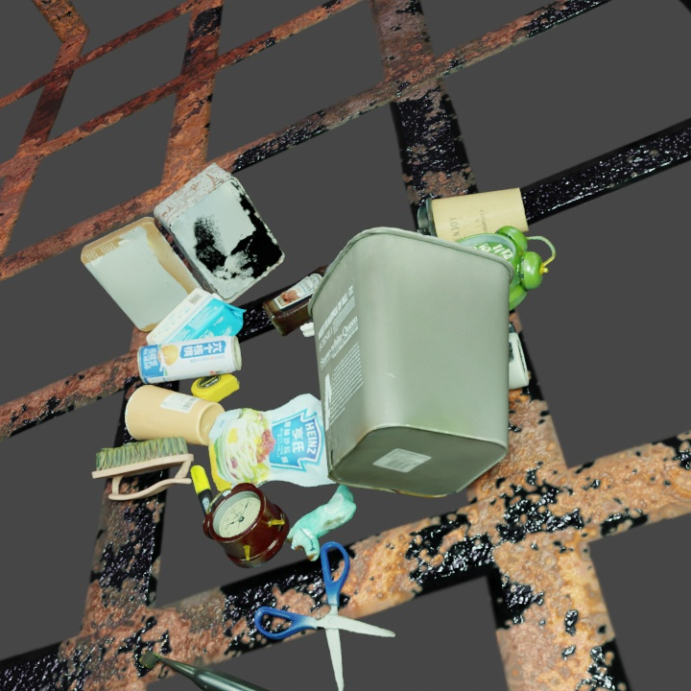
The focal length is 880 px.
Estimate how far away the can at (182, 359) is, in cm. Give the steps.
Edge pixels: (137, 366), (240, 352)
Actual size across the view ≈ 14.5 cm
Size in pixels = √((240 − 137)² + (366 − 352)²) = 104 px
Depth = focal length × actual size ÷ size in pixels = 880 × 14.5 ÷ 104 = 122.7 cm
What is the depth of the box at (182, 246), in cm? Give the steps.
Edge pixels: (112, 299), (255, 206)
Actual size across the view ≈ 26.5 cm
Size in pixels = √((255 − 112)² + (299 − 206)²) = 171 px
Depth = focal length × actual size ÷ size in pixels = 880 × 26.5 ÷ 171 = 136.4 cm
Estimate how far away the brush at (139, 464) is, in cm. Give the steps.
Edge pixels: (93, 478), (192, 454)
Actual size across the view ≈ 13.3 cm
Size in pixels = √((192 − 93)² + (478 − 454)²) = 102 px
Depth = focal length × actual size ÷ size in pixels = 880 × 13.3 ÷ 102 = 114.7 cm
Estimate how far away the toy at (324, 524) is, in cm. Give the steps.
Edge pixels: (347, 487), (294, 549)
Actual size across the view ≈ 9.1 cm
Size in pixels = √((347 − 294)² + (549 − 487)²) = 82 px
Depth = focal length × actual size ÷ size in pixels = 880 × 9.1 ÷ 82 = 97.7 cm
